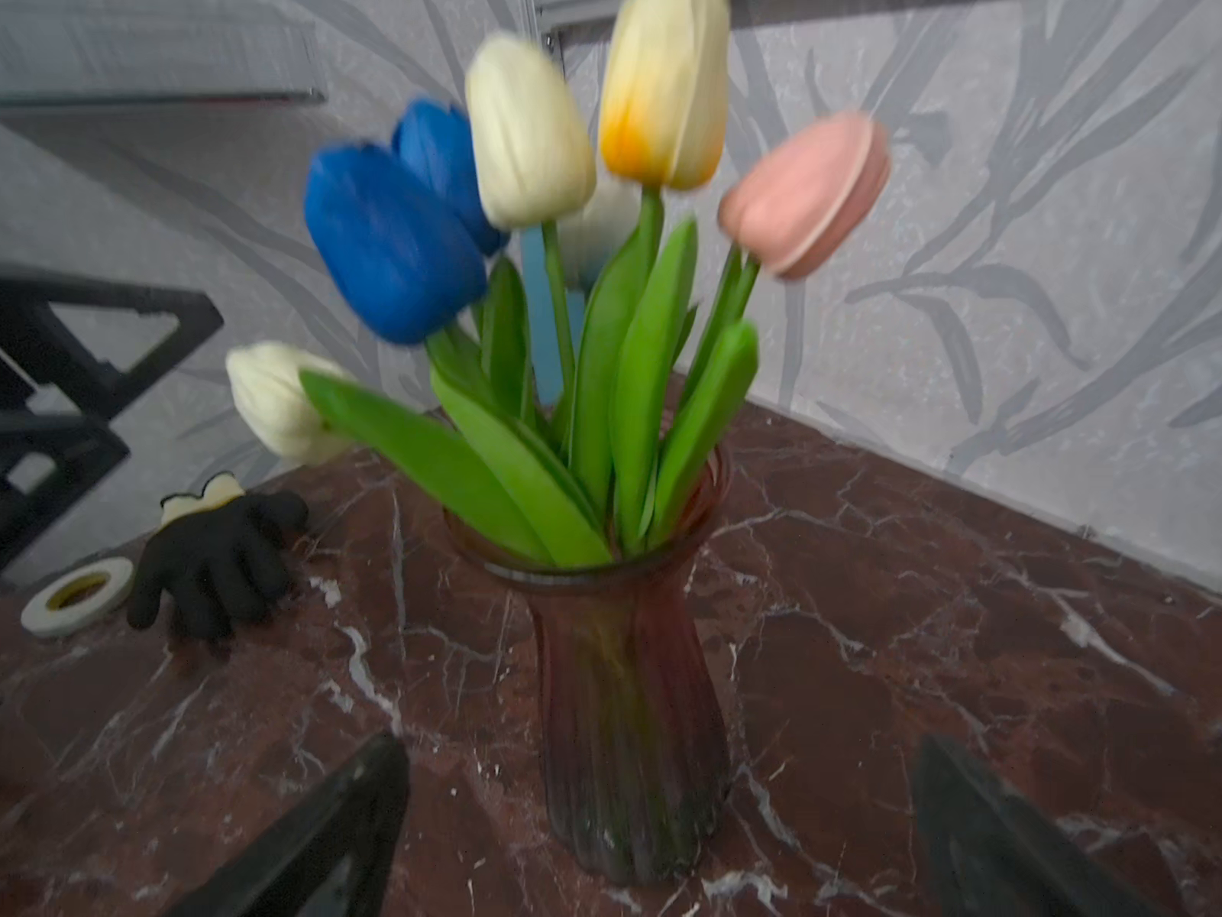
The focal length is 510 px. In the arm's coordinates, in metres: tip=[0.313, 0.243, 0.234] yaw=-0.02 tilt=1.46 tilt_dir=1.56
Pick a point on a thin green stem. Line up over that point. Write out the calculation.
Thin green stem: at (547, 227)
Going straight down, the gripper lands: below the picture
Gap right in the picture: about -0.029 m
Gap up in the picture: about 0.108 m
Picture right, in the arm's axes = (cos(yaw), sin(yaw)) = (cos(-0.02), sin(-0.02)) = (1.000, -0.020)
Picture up, in the arm's axes = (-sin(yaw), cos(yaw)) = (0.020, 1.000)
Move = gap right * picture right + gap up * picture up = -0.029 * (1.000, -0.020) + 0.108 * (0.020, 1.000) = (-0.027, 0.109) m
Target = tip + move = (0.313, 0.243) + (-0.027, 0.109) = (0.286, 0.352) m
Length of the move = sqrt((-0.027)^2 + 0.109^2) = 0.112 m
Lined up already (within 0.02 m)? 0.112 >= 0.02, so no
